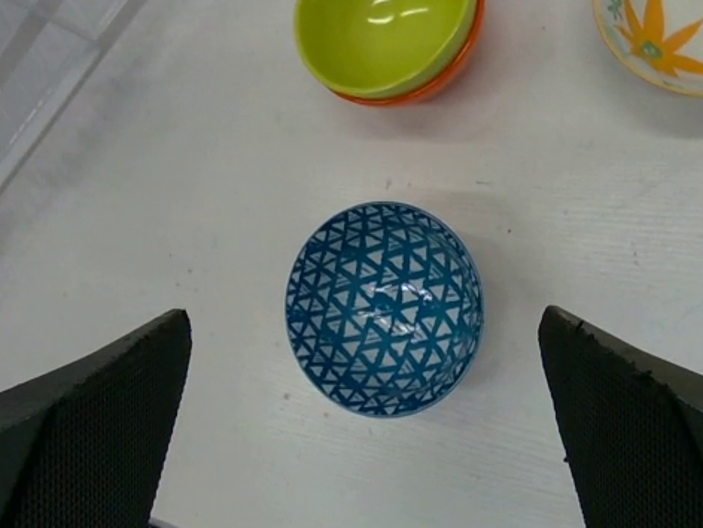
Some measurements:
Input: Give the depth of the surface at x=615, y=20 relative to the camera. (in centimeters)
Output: roughly 29.3 cm
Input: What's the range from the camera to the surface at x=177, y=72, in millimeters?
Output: roughly 467 mm
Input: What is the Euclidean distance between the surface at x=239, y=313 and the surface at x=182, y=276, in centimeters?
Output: roughly 6.0 cm
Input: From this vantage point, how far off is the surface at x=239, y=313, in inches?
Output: roughly 16.8 in
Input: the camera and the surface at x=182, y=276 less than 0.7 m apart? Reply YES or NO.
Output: YES
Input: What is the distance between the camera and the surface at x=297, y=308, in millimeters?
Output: roughly 341 mm
